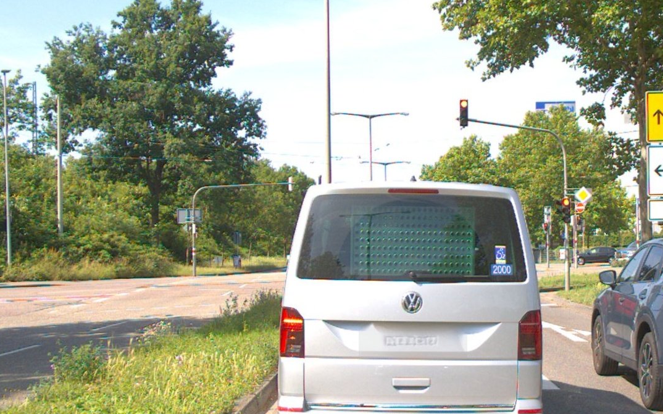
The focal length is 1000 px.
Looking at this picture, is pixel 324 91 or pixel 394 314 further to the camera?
pixel 324 91

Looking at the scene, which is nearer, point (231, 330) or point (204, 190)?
point (231, 330)

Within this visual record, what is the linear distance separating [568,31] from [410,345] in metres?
21.0

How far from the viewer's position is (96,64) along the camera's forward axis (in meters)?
79.5

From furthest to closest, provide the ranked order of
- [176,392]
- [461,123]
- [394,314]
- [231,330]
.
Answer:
[461,123] → [231,330] → [176,392] → [394,314]

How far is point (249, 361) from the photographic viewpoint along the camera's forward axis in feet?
34.9

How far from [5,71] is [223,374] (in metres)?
45.9

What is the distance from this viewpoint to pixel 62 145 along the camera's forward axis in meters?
64.9

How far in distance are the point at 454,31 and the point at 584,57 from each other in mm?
3339

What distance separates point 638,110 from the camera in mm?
26397

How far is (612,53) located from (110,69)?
2321 inches

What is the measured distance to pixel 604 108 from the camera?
27090 millimetres

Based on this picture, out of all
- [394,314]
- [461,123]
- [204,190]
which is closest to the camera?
[394,314]

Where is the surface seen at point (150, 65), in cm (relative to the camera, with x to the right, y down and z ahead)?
(-1368, -1029, 7813)

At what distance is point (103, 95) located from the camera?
265 feet

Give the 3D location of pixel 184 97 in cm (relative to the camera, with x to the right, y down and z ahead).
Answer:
(-1167, -838, 8193)

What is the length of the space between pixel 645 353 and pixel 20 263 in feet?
157

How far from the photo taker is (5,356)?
15.9m

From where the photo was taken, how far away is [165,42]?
8001 centimetres

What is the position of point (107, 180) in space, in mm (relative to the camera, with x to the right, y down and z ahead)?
(-17736, -1972, 81950)

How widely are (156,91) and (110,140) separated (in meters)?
4.87

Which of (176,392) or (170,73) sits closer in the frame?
(176,392)

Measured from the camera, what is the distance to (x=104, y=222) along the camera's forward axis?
60.4 metres
